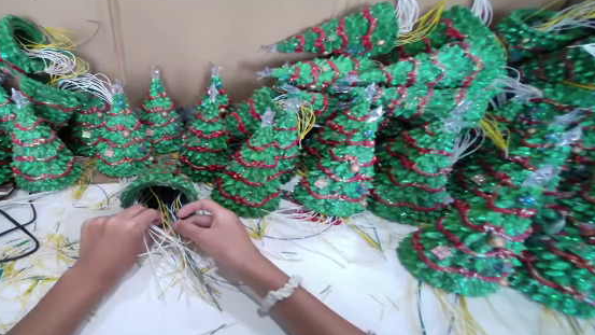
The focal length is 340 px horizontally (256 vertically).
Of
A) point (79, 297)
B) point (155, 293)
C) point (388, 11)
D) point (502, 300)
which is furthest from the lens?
point (388, 11)

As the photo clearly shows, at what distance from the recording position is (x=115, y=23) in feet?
1.472

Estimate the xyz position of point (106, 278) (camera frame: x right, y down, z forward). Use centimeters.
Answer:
(-18.7, 15.2, 30.5)

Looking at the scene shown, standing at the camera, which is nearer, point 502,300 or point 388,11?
point 502,300

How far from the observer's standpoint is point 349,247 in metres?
0.478

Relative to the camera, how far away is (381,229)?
53.1cm

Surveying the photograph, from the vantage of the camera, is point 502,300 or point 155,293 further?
point 502,300

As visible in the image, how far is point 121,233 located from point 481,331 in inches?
14.82

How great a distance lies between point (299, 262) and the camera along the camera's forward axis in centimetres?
43.8

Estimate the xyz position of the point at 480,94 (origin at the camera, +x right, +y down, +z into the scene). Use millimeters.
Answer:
(236, -135, 574)

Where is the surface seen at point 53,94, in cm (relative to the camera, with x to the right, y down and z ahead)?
(-32.6, -13.4, 38.4)

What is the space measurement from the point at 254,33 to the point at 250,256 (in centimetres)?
46.8

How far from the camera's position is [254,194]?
0.463m

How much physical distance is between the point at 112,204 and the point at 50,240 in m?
0.105

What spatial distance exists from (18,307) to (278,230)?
32.6 centimetres

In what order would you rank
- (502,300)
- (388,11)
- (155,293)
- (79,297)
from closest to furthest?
(79,297) < (155,293) < (502,300) < (388,11)

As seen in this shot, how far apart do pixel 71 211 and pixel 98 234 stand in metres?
0.146

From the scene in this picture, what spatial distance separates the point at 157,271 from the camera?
365 millimetres

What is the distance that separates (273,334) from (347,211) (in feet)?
0.768

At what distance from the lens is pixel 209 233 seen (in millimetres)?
356

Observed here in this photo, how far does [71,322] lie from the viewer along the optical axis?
271 millimetres

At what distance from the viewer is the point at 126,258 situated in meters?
0.323
